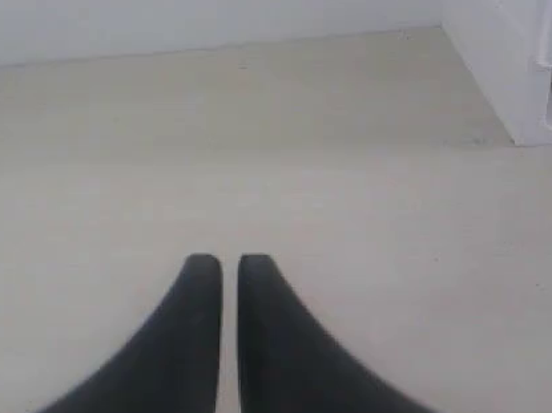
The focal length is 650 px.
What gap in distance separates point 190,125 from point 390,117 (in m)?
0.108

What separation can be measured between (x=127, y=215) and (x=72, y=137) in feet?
0.300

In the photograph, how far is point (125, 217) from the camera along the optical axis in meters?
0.295

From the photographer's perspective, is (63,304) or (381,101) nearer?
(63,304)

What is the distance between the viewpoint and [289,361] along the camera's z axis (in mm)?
78

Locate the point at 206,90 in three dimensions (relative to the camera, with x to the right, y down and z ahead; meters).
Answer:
(-0.042, -0.071, 0.393)

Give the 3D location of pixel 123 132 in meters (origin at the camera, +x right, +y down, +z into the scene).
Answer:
(-0.085, -0.041, 0.359)

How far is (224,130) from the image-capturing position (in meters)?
0.350

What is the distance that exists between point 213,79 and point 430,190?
17.2cm

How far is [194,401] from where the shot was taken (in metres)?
0.072

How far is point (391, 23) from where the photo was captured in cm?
43.9

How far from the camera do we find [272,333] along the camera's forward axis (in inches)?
3.37

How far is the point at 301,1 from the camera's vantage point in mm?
430

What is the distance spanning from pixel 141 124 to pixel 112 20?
115mm

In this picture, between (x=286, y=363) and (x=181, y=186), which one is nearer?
(x=286, y=363)

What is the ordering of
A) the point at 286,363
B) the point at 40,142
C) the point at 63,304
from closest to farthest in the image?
1. the point at 286,363
2. the point at 63,304
3. the point at 40,142

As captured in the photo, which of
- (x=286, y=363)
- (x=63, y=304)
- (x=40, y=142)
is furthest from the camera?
(x=40, y=142)

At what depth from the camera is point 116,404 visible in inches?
2.68

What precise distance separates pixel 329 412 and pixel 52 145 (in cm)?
32.2

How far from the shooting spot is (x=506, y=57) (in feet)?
1.088

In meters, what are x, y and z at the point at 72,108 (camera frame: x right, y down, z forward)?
(-0.124, -0.060, 0.391)

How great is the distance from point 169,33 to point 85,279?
0.234m

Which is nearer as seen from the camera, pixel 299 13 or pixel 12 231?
pixel 12 231
